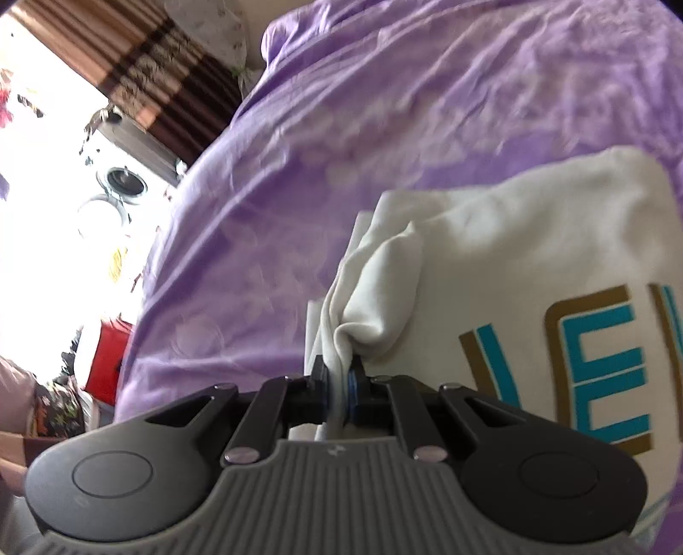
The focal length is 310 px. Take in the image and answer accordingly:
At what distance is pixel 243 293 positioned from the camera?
27.2cm

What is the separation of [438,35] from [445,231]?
292 mm

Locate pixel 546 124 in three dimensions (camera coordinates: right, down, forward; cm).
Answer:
(16.3, -12.6, 18.4)

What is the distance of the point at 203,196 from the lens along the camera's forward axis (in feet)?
1.086

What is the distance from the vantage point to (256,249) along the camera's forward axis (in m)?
0.284

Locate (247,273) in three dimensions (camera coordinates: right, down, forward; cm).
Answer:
(-7.9, -1.2, 27.9)

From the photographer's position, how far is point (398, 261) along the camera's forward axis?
15.0 cm

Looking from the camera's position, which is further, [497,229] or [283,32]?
[283,32]

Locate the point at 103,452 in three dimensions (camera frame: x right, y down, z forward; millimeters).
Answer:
(-49, 35, 47)

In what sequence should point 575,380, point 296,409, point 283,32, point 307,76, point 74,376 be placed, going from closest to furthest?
point 296,409 < point 575,380 < point 307,76 < point 283,32 < point 74,376

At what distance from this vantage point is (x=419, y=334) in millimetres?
151

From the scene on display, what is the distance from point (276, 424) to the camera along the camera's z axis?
0.225 feet

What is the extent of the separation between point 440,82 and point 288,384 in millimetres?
299

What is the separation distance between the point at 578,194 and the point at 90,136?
2053mm

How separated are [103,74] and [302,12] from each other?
0.994 m

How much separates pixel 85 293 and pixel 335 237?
2778 millimetres

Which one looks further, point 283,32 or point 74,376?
point 74,376

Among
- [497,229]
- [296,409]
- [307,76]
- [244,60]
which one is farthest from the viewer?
[244,60]

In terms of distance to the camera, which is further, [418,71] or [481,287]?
[418,71]

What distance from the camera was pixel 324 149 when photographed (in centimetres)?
28.0

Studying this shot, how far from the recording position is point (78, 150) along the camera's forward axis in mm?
1350

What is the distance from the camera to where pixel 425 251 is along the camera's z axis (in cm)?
16.3

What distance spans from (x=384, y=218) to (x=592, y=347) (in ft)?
0.447
